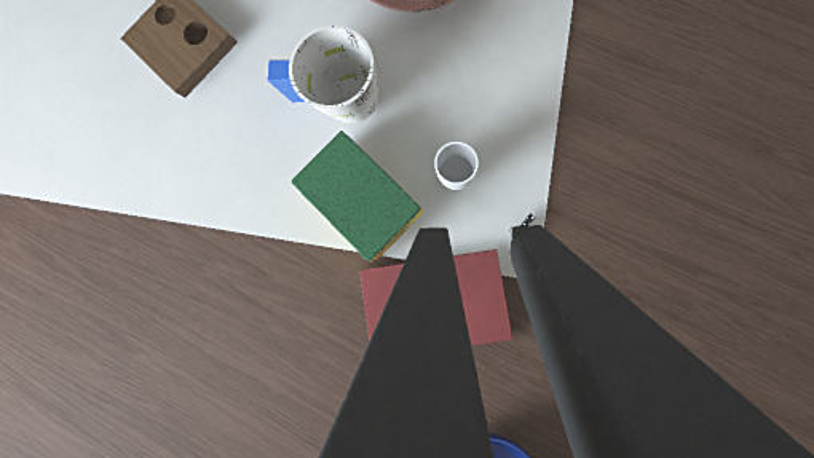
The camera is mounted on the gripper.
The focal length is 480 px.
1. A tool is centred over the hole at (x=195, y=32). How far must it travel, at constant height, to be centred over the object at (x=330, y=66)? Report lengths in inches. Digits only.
6
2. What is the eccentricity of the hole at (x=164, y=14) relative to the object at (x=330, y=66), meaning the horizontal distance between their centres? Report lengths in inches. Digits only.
7
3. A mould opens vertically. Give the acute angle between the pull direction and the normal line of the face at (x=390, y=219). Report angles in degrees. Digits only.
0
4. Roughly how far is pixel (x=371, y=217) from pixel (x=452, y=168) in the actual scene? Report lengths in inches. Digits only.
3
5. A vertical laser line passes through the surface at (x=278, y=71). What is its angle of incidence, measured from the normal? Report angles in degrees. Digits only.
1
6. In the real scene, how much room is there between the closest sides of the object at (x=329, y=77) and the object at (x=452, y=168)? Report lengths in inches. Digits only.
3
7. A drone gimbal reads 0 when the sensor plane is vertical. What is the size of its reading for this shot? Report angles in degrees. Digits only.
83
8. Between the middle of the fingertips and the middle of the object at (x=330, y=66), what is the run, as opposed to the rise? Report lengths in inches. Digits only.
7
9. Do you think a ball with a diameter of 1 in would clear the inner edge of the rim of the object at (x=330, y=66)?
Yes.
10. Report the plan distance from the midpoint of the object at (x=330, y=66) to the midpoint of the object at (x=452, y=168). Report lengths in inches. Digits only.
5
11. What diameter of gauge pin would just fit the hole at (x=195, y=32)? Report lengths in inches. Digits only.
1
